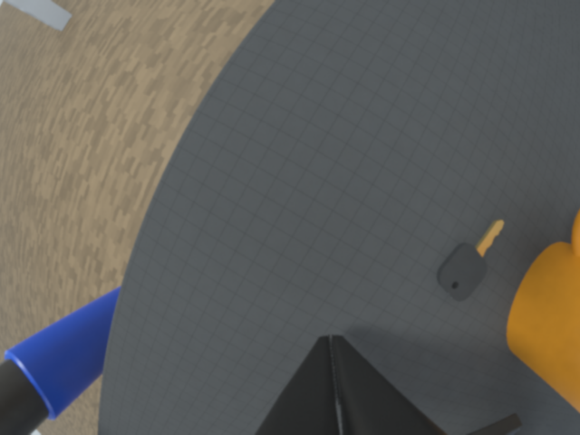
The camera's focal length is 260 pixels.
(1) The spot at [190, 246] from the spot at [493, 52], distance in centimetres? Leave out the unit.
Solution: 19.2
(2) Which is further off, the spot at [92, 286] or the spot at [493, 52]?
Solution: spot at [92, 286]
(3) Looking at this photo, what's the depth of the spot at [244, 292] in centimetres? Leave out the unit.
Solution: 11.4
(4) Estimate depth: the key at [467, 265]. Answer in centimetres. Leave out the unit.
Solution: 10.2
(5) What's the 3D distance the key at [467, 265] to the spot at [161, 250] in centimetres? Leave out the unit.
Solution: 14.7
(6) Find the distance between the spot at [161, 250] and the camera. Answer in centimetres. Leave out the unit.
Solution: 11.4
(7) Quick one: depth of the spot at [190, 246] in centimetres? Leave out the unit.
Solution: 11.3
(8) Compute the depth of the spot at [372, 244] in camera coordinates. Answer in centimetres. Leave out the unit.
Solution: 10.8
